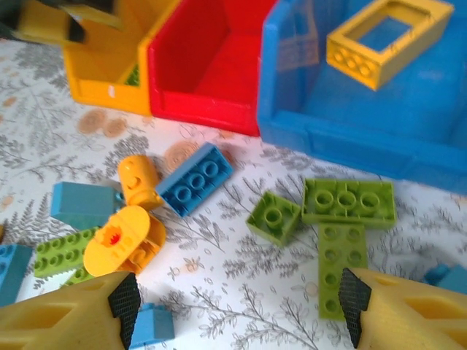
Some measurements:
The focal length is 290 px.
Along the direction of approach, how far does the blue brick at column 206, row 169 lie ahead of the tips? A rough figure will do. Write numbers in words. Sixteen centimetres
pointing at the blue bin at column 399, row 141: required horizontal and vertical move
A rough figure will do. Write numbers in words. Right eleven centimetres / up one centimetre
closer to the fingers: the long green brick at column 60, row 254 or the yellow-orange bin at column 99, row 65 The long green brick
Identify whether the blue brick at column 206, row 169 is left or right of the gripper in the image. Left
